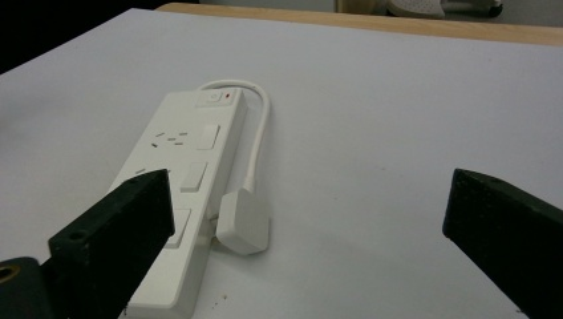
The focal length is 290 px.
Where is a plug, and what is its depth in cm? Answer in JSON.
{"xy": [243, 222], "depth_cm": 18.2}
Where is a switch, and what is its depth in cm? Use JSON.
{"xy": [195, 169], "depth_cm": 22.4}
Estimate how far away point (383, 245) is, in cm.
18.6
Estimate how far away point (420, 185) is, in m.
0.214
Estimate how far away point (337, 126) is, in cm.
27.1
